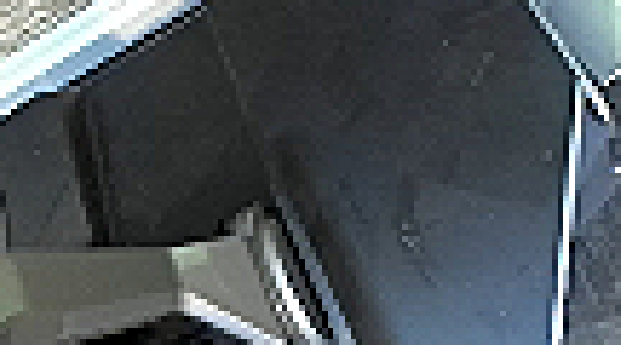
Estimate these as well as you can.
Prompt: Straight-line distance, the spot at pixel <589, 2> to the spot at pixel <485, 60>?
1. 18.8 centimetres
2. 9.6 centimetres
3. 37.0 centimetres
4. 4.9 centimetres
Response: 1

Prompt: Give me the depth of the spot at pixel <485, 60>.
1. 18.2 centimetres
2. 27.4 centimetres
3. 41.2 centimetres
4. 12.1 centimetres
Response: 3

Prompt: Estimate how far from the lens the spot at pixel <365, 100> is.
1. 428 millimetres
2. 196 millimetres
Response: 1

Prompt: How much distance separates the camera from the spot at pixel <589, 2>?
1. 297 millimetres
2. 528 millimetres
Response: 2

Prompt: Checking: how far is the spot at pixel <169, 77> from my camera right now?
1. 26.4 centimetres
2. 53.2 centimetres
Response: 2

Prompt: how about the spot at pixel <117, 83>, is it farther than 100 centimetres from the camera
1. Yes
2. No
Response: 2

